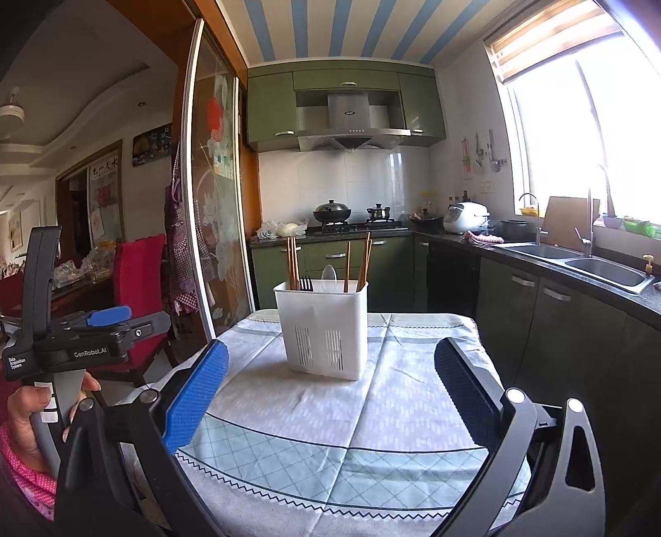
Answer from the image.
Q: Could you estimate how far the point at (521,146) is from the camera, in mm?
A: 1198 mm.
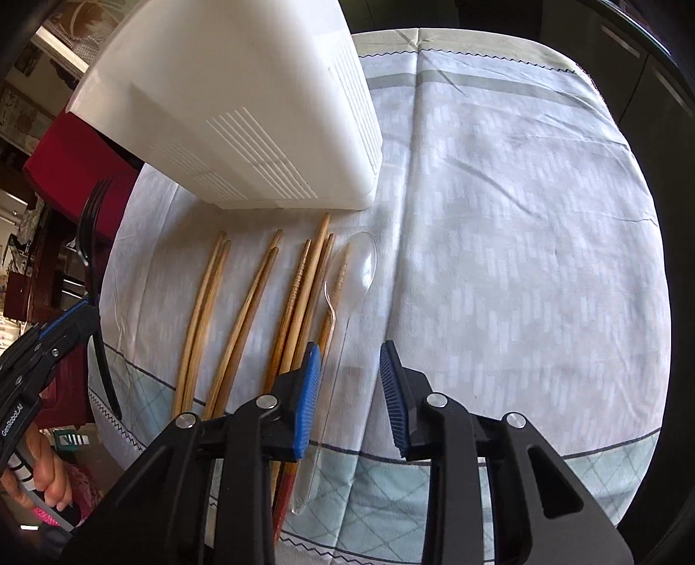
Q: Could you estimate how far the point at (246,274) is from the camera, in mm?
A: 177 mm.
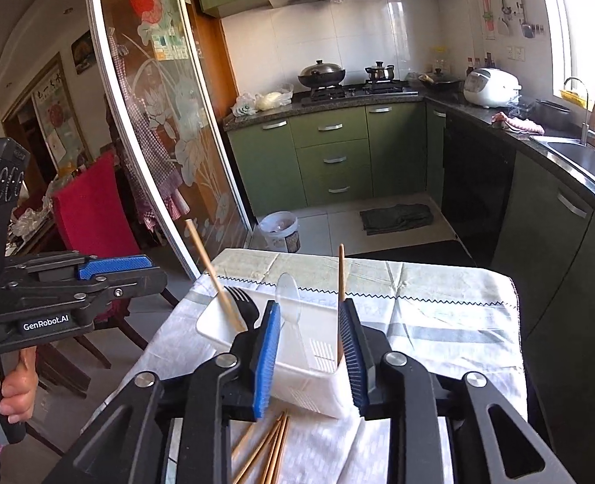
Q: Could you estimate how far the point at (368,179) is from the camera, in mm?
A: 1748 mm.
